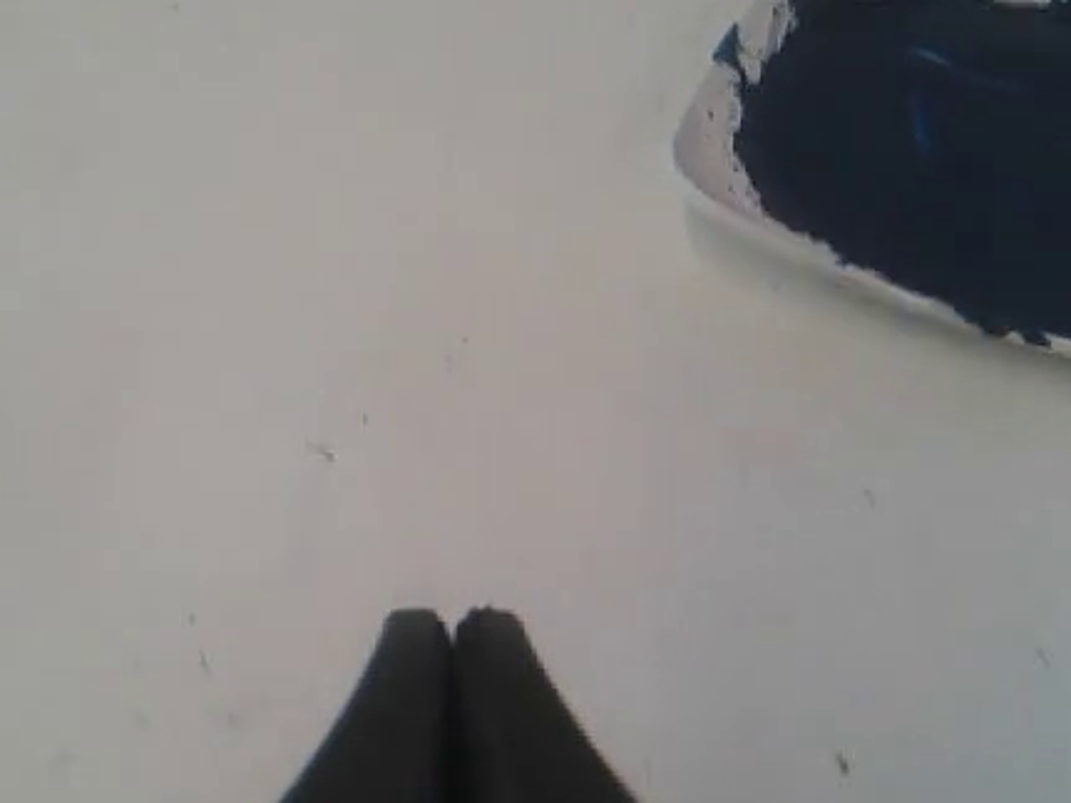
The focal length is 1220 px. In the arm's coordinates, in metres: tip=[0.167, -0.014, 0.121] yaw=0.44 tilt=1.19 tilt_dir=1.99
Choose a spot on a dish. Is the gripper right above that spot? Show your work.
Dish: pixel (716, 152)
Where the gripper would land: below the image
Error right in the image ≈ 0.095 m
Error up in the image ≈ 0.277 m
Image right, in the arm's axes = (cos(yaw), sin(yaw)) = (cos(0.44), sin(0.44)) = (0.905, 0.426)
Image up, in the arm's axes = (-sin(yaw), cos(yaw)) = (-0.426, 0.905)
Move = error right × image right + error up × image up = 0.095 × (0.905, 0.426) + 0.277 × (-0.426, 0.905) = (-0.032, 0.291) m
New position = tip + move = (0.167, -0.014) + (-0.032, 0.291) = (0.135, 0.277) m
Distance to move = √((-0.032)² + 0.291²) = 0.293 m
Lined up (within 0.02 m)? 0.293 ≥ 0.02, so no
